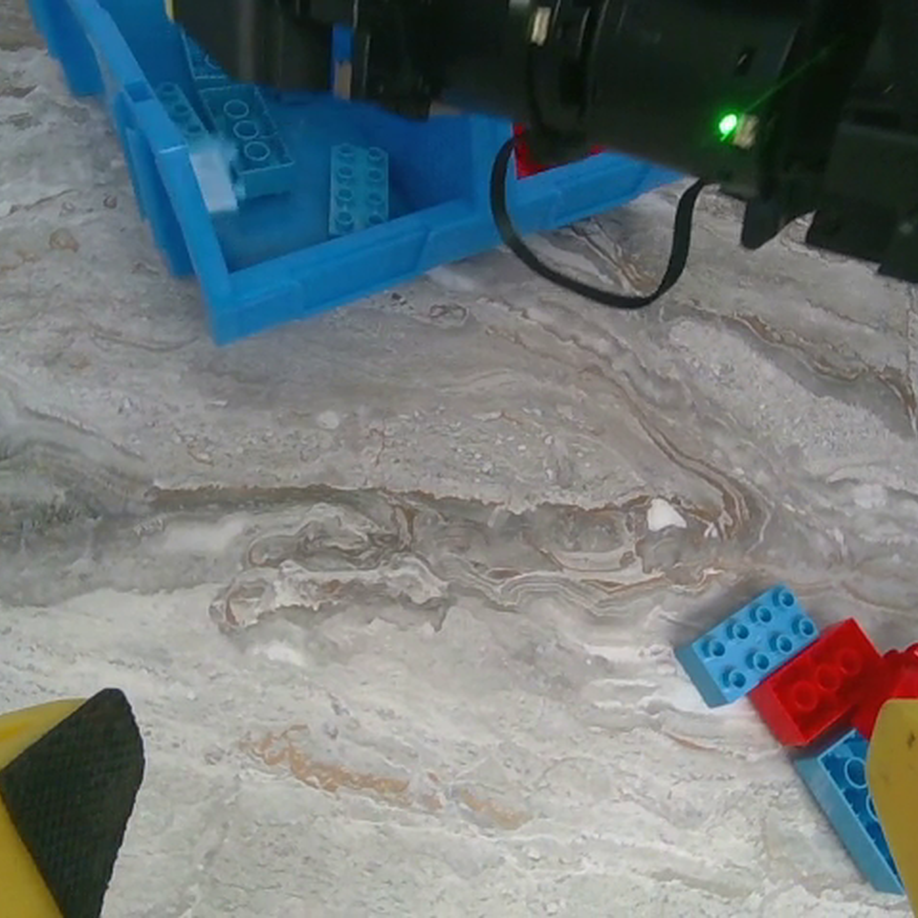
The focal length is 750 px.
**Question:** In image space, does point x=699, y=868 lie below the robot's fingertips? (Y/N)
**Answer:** Y.

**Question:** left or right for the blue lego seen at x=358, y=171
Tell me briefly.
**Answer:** Left, I think.

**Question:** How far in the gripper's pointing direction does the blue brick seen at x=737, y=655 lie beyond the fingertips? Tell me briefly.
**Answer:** Approx. 20.9 cm.

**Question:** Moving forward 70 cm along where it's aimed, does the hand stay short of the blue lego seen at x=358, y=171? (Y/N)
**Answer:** N.

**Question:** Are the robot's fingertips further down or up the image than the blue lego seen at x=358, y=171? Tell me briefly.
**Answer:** In the image, the robot's fingertips appear further down.

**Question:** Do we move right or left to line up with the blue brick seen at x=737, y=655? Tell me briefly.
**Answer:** My answer: right.

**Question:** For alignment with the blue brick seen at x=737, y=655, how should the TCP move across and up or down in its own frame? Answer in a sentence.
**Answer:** It's 11.4 cm right and 16.1 cm down in the gripper's frame.

